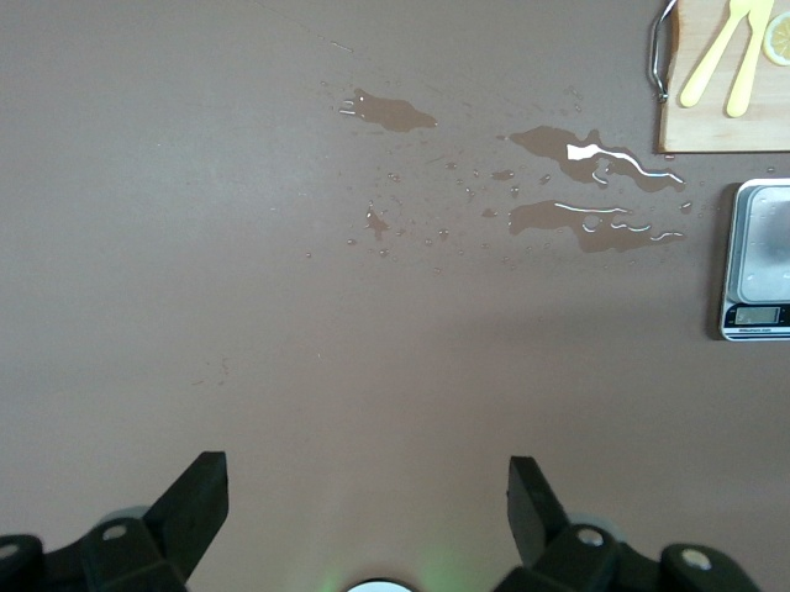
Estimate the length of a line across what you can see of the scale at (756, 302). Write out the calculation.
Actual span ≈ 20.1 cm
Opposite edges: (755, 180), (755, 339)
Span in pixels = 339 - 180 = 159 px
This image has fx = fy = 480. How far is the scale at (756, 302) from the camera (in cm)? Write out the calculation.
Depth = focal length × actual span / span in pixels = 480 × 20.1 / 159 = 60.7 cm
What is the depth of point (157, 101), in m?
0.571
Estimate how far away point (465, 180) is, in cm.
59.1
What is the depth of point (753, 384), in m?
0.647
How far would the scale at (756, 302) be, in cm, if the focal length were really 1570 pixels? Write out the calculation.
Depth = focal length × actual span / span in pixels = 1570 × 20.1 / 159 = 198.5 cm
